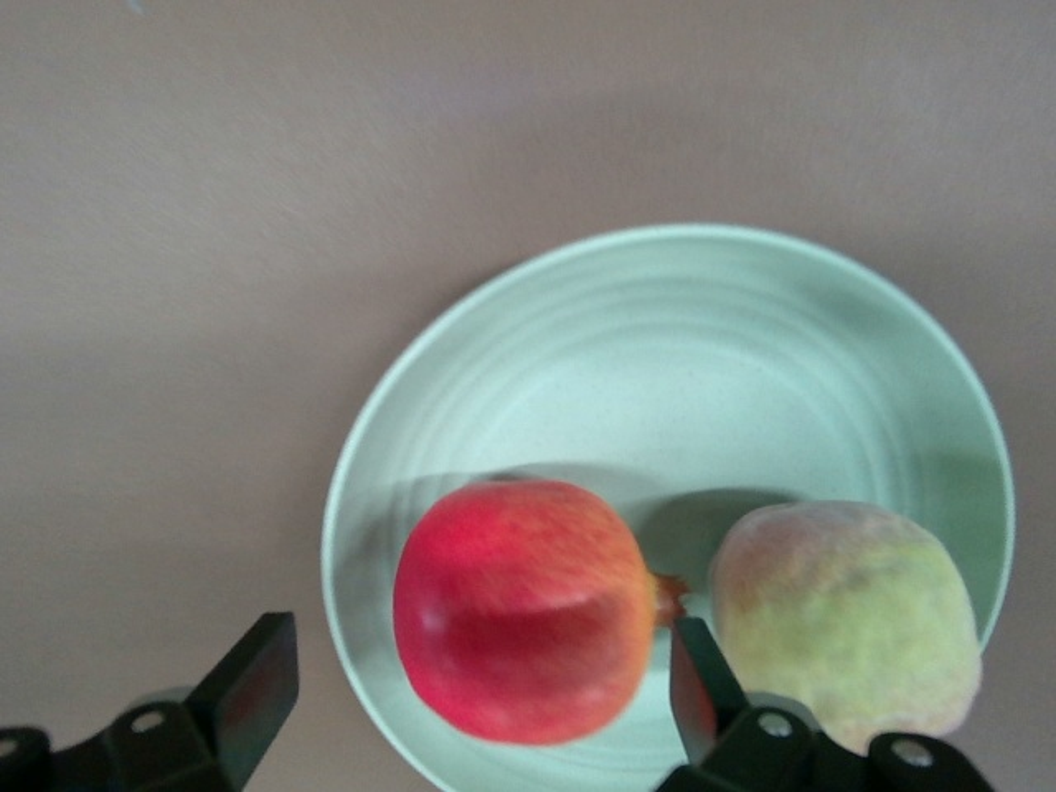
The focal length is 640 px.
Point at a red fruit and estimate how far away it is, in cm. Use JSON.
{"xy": [527, 611], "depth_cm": 16.2}
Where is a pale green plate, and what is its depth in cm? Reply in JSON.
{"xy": [660, 355], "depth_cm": 21.5}
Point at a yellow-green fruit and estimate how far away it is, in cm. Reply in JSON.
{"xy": [850, 621], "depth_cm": 15.1}
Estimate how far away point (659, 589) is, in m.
0.223
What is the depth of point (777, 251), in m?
0.193
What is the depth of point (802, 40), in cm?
19.7
